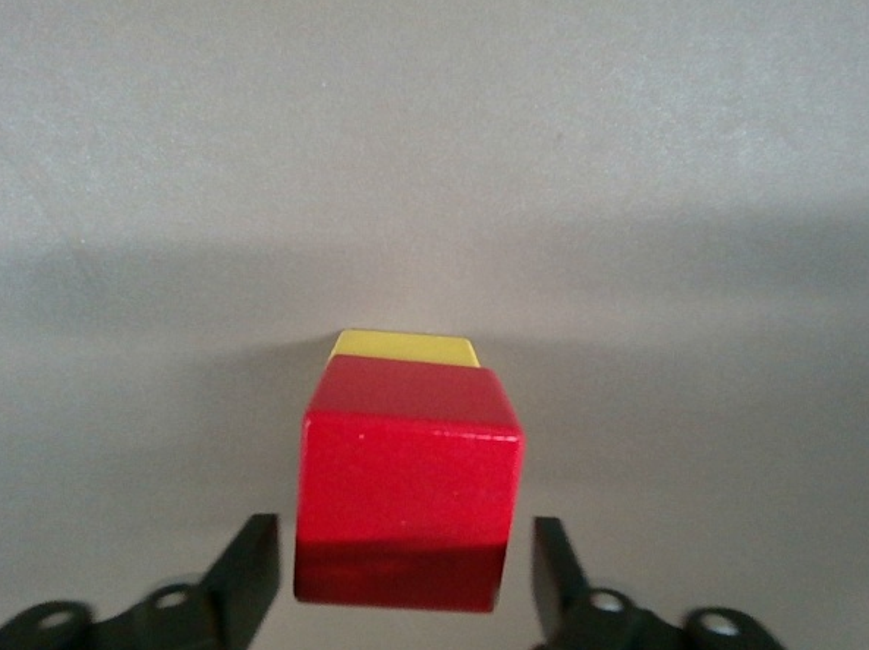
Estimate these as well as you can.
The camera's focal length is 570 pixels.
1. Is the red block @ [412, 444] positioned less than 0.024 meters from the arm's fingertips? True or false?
false
